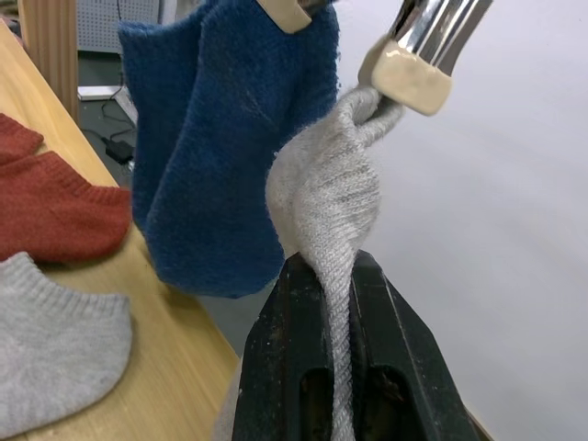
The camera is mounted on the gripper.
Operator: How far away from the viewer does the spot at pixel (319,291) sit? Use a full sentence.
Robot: Along the camera's viewing axis, the spot at pixel (319,291) is 0.068 m out.
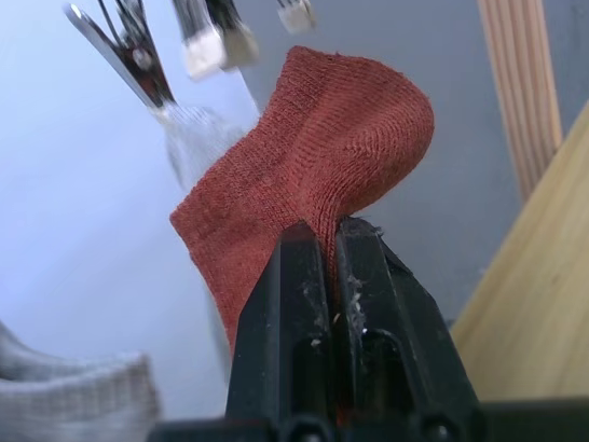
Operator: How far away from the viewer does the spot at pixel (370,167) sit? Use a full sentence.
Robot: Along the camera's viewing axis, the spot at pixel (370,167) is 0.104 m out.
